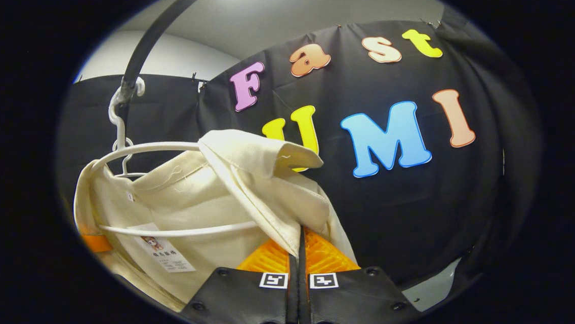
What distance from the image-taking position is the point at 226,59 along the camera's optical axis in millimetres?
1893

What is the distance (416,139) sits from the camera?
0.492 metres

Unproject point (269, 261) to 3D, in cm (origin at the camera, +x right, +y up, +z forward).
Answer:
(-1.3, -7.3, 8.5)

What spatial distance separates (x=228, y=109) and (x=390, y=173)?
0.983 meters

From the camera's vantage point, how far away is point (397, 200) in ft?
1.777

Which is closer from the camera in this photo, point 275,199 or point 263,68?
point 275,199

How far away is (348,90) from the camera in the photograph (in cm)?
61.0

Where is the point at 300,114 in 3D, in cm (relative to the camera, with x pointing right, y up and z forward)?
(5.8, 25.0, 71.9)

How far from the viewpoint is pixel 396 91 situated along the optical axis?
1.678 feet

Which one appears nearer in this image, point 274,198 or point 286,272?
point 286,272

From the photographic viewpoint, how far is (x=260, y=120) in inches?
32.39

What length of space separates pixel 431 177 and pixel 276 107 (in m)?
0.815

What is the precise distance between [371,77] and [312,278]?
2.575 feet

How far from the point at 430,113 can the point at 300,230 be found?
0.725m

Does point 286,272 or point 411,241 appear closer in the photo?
point 286,272

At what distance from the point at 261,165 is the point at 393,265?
3.044 ft

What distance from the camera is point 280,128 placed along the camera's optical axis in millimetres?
772

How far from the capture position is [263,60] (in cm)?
81.4

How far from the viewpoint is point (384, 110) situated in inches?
21.61

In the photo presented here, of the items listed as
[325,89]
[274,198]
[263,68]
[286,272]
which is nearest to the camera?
[286,272]

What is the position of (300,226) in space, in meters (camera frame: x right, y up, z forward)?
(0.011, -0.065, 0.134)

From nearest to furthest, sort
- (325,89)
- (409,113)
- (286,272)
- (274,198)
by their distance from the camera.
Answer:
1. (286,272)
2. (274,198)
3. (409,113)
4. (325,89)

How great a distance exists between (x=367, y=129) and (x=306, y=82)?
389 millimetres
